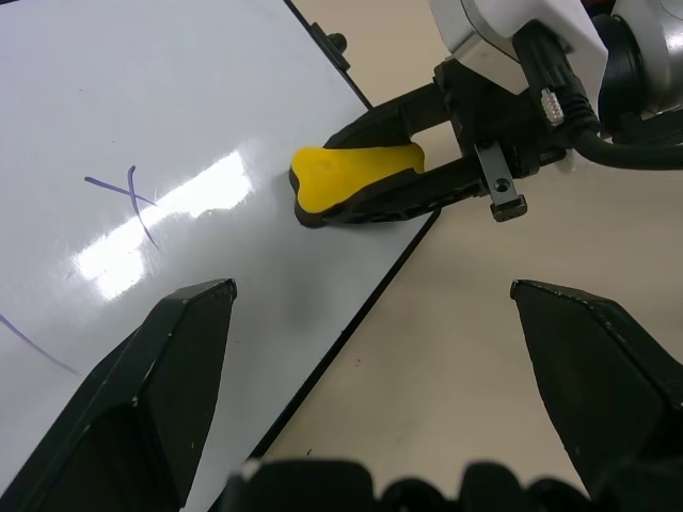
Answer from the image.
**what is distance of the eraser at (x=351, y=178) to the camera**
7.9 inches

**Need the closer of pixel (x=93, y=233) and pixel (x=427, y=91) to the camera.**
pixel (x=93, y=233)

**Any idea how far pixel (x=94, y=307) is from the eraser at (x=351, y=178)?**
4.8 inches

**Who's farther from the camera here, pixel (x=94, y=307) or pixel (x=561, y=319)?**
pixel (x=94, y=307)

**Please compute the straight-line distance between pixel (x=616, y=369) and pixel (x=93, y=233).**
7.0 inches

